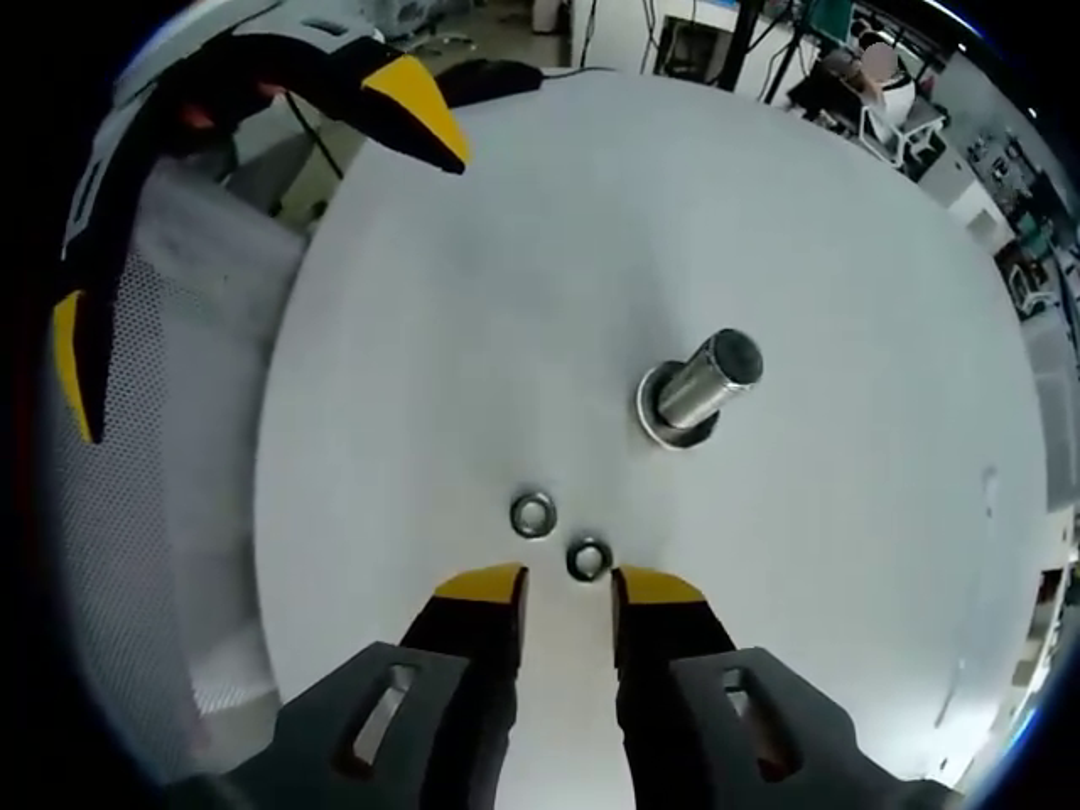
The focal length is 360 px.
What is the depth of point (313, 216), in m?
1.082
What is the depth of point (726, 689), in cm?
4.7
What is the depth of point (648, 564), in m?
0.136
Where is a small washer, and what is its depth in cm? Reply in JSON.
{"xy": [534, 515], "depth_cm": 14.2}
